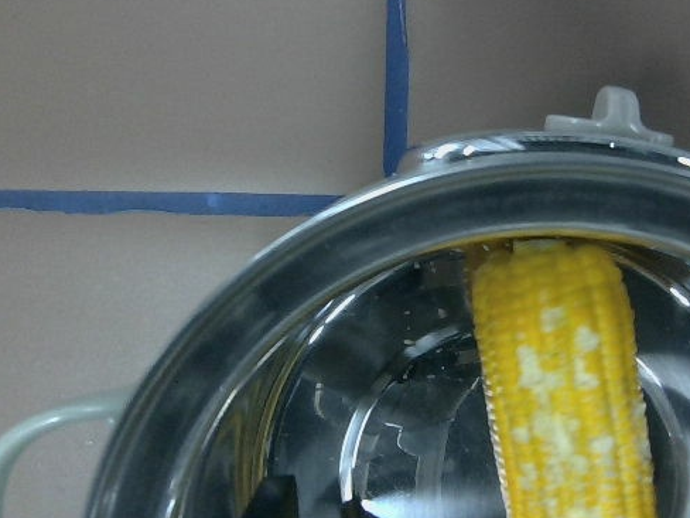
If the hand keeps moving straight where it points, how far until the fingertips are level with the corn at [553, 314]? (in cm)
3.7
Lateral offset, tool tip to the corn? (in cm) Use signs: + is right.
+2.1
